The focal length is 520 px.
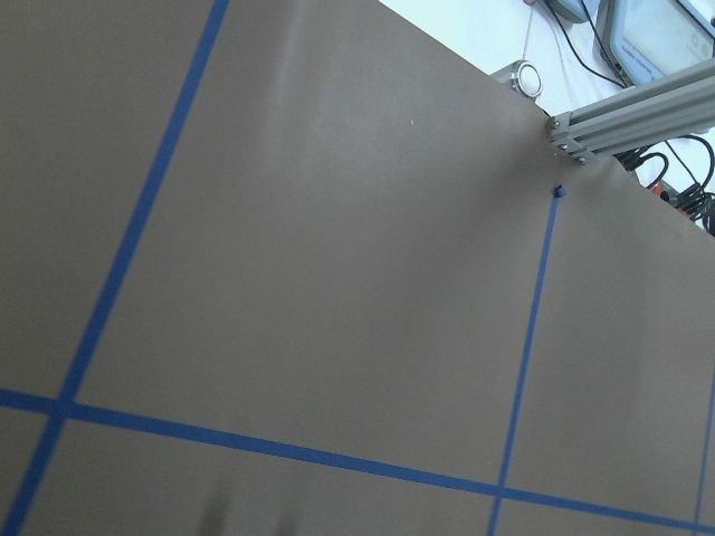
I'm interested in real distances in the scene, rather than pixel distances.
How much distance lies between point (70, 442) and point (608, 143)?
0.559 meters

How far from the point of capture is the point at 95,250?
0.340 m

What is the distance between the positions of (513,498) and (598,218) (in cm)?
33.6

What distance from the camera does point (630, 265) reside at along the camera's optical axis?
25.66 inches

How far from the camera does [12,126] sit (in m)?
0.320

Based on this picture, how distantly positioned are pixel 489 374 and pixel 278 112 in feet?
1.041

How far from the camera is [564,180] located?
593mm

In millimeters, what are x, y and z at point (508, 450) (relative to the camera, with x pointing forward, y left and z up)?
(523, -152, -181)

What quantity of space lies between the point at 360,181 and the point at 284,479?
9.84 inches

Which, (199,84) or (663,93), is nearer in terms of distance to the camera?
(199,84)

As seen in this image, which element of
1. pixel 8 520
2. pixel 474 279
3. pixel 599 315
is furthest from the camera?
pixel 599 315

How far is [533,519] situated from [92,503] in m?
0.422

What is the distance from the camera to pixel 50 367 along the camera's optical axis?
12.69 inches

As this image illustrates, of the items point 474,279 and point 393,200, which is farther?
point 474,279

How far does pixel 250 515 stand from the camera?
383 millimetres

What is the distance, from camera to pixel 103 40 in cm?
35.0

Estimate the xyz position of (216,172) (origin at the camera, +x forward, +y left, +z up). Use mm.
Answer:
(385, 105, 73)

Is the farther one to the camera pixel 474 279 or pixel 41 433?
pixel 474 279

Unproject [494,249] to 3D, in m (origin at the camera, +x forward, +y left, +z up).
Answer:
(0.529, -0.139, 0.022)

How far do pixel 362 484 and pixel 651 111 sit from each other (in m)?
0.428

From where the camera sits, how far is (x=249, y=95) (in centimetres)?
40.2

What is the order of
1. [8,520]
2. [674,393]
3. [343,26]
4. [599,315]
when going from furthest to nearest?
[674,393], [599,315], [343,26], [8,520]

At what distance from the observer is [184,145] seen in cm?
37.4
